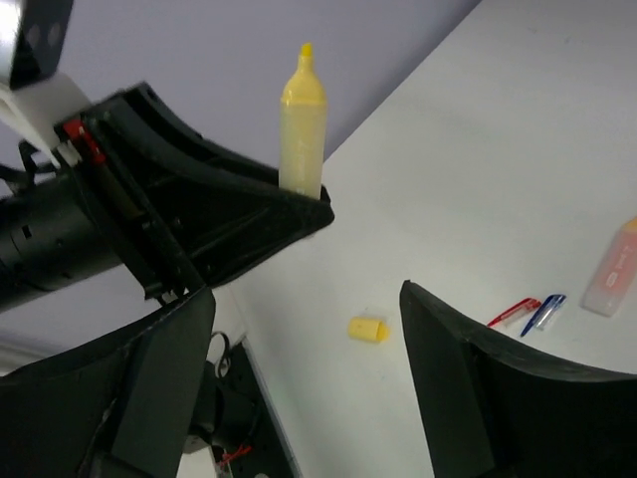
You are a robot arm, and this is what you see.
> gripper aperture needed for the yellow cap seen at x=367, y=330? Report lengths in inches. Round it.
Just about 1 inch.
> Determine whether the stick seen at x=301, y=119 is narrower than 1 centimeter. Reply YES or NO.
NO
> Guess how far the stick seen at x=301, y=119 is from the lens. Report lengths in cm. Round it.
The stick seen at x=301, y=119 sits about 19 centimeters away.
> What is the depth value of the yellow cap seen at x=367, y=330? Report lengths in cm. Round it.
Roughly 43 centimeters from the viewpoint.
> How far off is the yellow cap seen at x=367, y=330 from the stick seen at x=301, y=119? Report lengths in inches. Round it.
11 inches
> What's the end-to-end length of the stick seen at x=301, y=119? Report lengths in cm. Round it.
About 7 centimeters.
